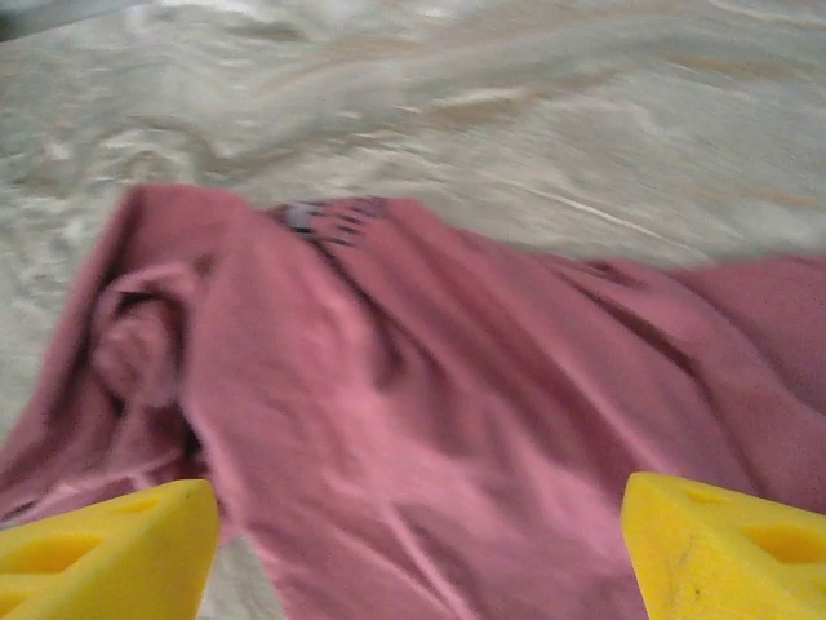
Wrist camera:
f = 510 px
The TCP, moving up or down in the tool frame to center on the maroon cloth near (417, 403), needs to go 4.7 centimetres down.
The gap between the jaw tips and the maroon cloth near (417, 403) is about 10.6 centimetres.
